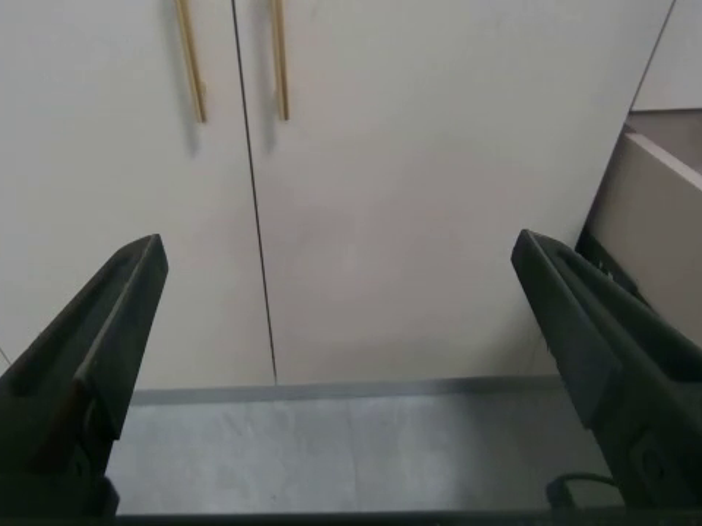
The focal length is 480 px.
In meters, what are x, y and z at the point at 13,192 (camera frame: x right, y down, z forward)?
(-0.365, -0.077, 0.478)

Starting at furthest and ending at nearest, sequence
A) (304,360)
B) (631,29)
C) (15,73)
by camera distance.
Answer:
(304,360) → (631,29) → (15,73)

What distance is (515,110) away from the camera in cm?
50.7

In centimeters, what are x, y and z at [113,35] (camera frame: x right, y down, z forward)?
(-21.2, -20.3, 40.3)

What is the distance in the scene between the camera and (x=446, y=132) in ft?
1.68

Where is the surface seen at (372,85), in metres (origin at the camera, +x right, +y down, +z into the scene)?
(0.020, -0.174, 0.468)

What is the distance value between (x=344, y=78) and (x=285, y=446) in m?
0.58

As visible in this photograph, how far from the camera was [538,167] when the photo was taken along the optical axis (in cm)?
55.5

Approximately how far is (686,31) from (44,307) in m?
0.78

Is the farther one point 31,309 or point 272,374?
point 272,374

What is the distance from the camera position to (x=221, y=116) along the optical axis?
18.21 inches

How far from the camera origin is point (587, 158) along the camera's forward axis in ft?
1.83

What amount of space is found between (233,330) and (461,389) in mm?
434

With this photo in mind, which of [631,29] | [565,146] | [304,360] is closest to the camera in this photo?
[631,29]

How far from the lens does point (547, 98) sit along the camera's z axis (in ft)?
1.66

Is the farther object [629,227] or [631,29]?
[629,227]

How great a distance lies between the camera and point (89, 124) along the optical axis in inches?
17.62

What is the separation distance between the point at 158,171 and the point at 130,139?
0.139ft

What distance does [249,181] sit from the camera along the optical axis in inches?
20.18

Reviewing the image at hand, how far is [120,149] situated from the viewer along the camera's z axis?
1.534ft

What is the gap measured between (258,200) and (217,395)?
0.42 meters

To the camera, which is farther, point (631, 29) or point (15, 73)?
point (631, 29)
